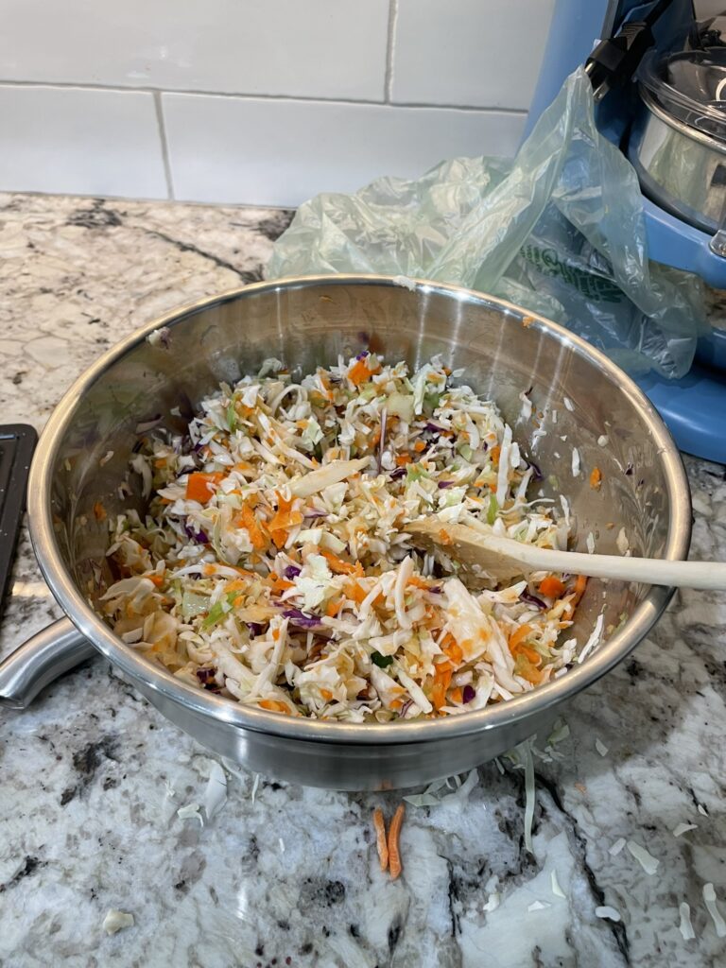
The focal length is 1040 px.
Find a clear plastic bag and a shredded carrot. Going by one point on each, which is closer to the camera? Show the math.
Clear plastic bag: pixel (522, 239), depth ≈ 54.7 cm
Shredded carrot: pixel (395, 842), depth ≈ 40.1 cm
Comparison: 40.1 < 54.7
Closer to the camera: shredded carrot
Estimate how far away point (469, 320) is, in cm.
49.9
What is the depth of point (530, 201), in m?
0.54
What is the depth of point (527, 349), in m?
0.49
